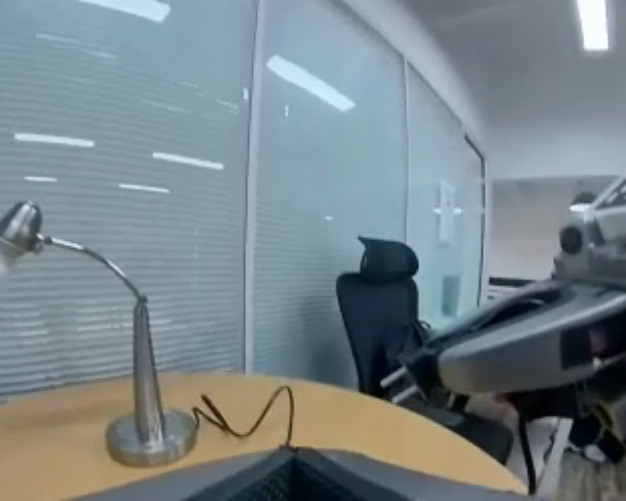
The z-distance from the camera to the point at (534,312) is 0.13 metres.
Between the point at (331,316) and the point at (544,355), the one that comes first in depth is the point at (544,355).
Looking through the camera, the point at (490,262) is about 3.43 metres away.
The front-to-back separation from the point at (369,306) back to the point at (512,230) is 2.37 metres.
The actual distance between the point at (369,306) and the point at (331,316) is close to 0.23 metres.
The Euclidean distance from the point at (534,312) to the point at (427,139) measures 2.18 metres.
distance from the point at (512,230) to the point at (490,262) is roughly 0.54 metres
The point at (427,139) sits 2.04 metres from the camera.
